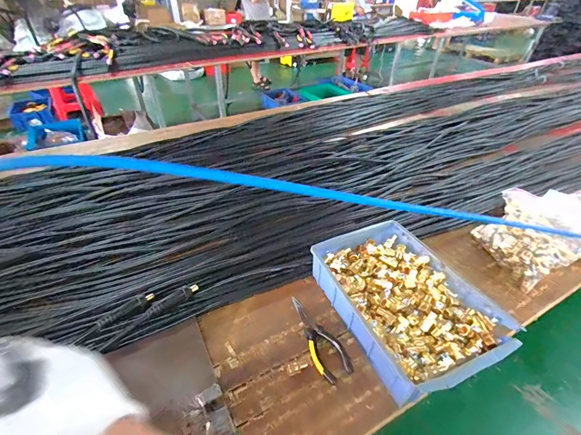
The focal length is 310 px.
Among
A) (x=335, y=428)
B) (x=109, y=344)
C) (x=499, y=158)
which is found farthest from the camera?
(x=499, y=158)

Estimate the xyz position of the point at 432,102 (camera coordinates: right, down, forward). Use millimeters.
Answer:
(651, -529, 1424)

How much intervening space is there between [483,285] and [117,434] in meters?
0.65

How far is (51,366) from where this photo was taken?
236 mm

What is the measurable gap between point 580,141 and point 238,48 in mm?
1878

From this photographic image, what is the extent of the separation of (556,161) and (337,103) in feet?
2.69

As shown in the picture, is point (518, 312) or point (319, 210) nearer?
point (518, 312)

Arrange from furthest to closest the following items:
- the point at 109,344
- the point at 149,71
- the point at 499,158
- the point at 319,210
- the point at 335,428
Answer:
the point at 149,71, the point at 499,158, the point at 319,210, the point at 109,344, the point at 335,428

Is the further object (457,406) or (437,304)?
(457,406)

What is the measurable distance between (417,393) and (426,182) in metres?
0.62

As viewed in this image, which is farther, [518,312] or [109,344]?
[518,312]

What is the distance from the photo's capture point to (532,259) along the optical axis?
61.4 cm

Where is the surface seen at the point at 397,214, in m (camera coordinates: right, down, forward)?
(0.266, -0.008, 0.774)

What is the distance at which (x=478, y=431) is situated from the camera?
1.07 metres

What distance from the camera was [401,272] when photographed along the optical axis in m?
0.57

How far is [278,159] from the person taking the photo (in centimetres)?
98.1

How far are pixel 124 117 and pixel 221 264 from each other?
6.384 ft

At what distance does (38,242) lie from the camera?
64.5cm

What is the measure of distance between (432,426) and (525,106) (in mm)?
1365

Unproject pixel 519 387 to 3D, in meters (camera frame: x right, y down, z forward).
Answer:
(0.860, 0.637, 1.165)

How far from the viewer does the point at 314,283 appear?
2.021 ft

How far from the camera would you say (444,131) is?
3.712 feet

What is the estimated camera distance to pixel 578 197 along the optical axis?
71.4 cm
